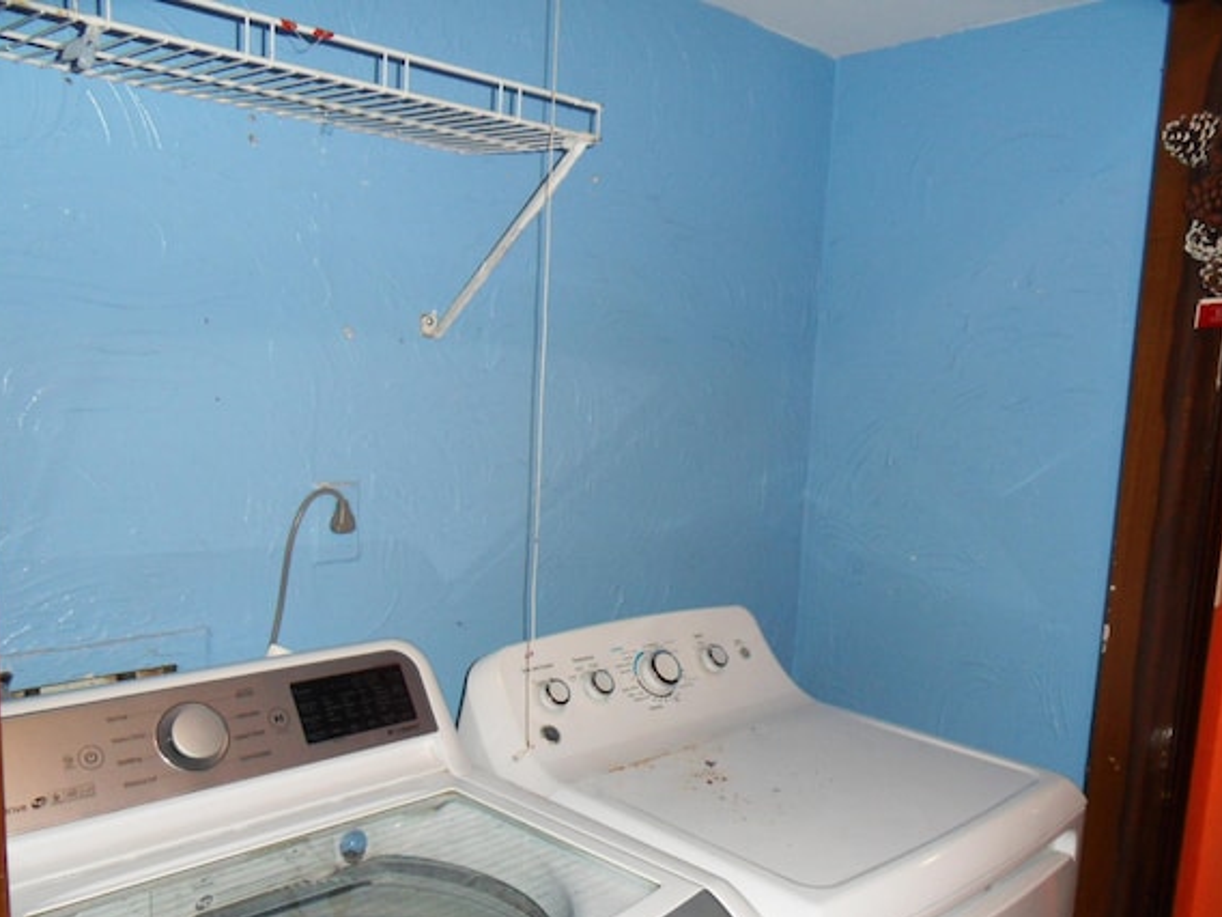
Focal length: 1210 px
Q1. So how far away from us is the shelf support bracket in this picture? Use a full sentence.
A1. The shelf support bracket lies at roughly 133cm from the camera.

Q2. What distance is pixel 756,35 from the camera at? Use a full sentence.
A2. The camera sees pixel 756,35 at a depth of 166cm.

Q3. What distance separates pixel 601,218 from the camera? Use a full sentence.
A3. Pixel 601,218 lies at roughly 152cm from the camera.

